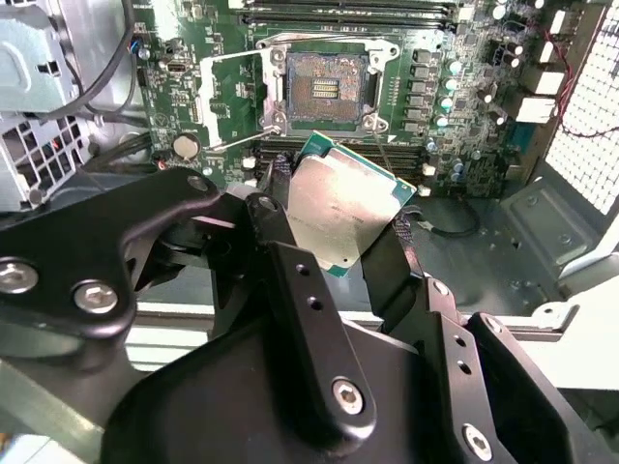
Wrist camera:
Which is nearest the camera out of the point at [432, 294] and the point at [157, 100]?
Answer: the point at [432, 294]
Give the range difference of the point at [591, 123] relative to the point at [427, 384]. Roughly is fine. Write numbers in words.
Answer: six inches
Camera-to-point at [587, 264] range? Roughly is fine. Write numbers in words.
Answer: eight inches
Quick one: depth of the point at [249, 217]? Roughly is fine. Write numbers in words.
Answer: four inches
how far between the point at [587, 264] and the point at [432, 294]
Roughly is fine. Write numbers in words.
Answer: six inches
